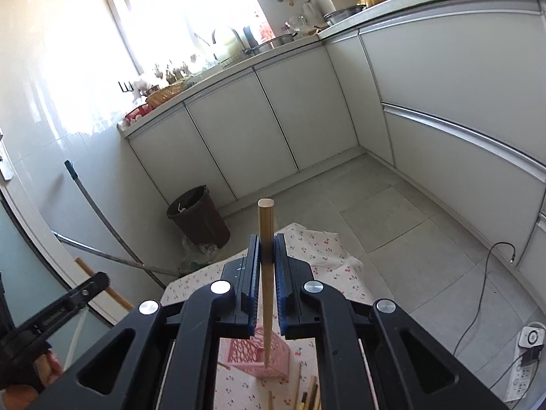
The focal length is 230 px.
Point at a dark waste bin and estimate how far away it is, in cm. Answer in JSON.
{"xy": [194, 212], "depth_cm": 106.9}
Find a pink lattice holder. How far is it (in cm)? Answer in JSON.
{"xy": [247, 354], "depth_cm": 32.1}
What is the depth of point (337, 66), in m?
1.06
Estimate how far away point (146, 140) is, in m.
1.16
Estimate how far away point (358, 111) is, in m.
1.11
